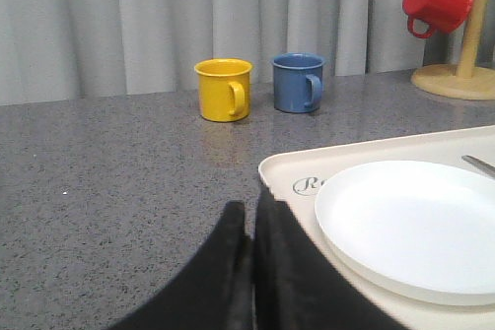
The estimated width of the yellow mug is 68mm.
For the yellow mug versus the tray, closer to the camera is the tray.
